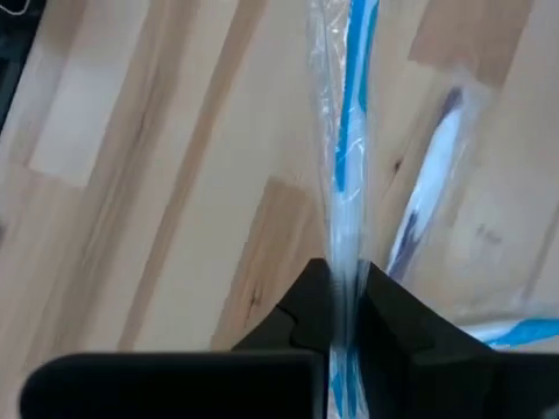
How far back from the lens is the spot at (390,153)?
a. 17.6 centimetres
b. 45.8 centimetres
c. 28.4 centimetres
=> a. 17.6 centimetres
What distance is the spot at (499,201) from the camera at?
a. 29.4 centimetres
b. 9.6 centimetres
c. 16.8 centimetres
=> c. 16.8 centimetres
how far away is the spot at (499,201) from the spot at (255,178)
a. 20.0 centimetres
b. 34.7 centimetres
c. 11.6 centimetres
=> c. 11.6 centimetres
